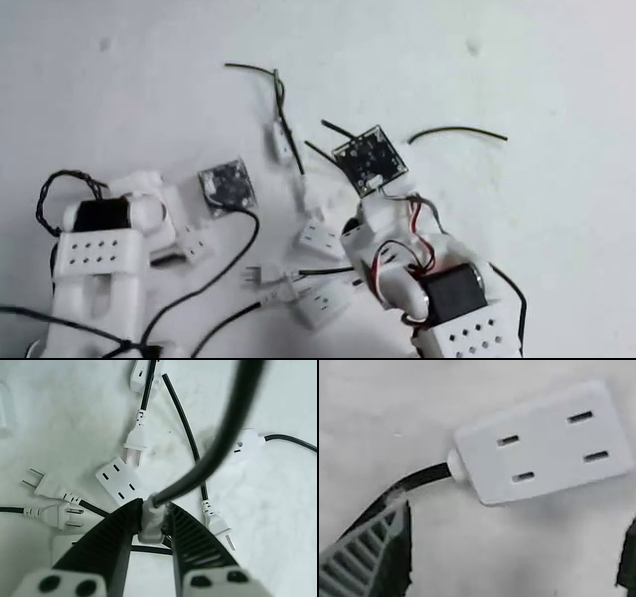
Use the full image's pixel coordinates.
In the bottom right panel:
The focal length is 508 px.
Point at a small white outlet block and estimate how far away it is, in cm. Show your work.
Location: (544, 444)
Endpoints: (466, 473), (620, 422)
Size in the image = √((620 − 466)² + (473 − 422)²) = 162 px
True size ≈ 4.7 cm
Distance from the camera = focal length × true size ÷ size in the image = 508 × 4.7 ÷ 162 = 14.7 cm
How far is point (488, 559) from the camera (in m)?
0.185
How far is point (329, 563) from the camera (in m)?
0.101
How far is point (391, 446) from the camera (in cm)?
18.8
